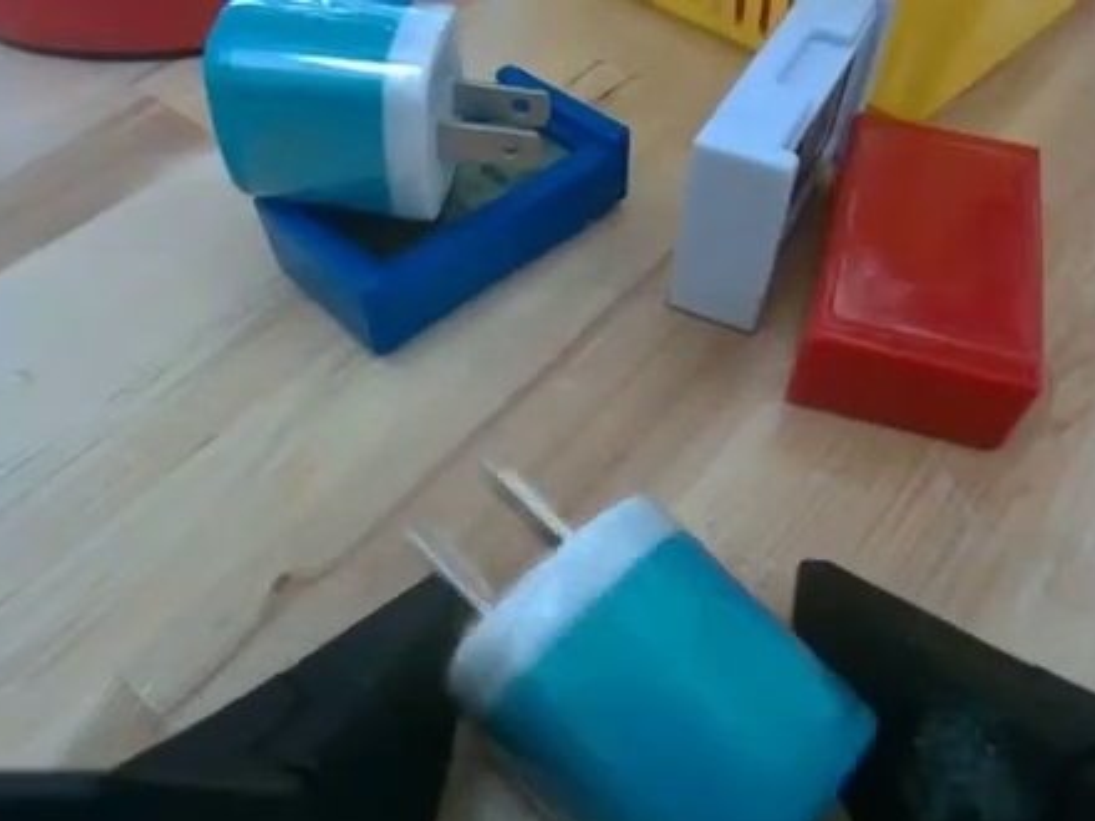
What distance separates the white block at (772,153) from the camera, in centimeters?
~11.7 cm.
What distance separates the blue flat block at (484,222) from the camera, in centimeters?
~14.0 cm.
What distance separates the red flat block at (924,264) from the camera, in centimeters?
~12.9 cm.
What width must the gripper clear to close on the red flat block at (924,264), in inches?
~1.3 in.
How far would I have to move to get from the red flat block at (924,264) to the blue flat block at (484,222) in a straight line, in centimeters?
~7.3 cm.
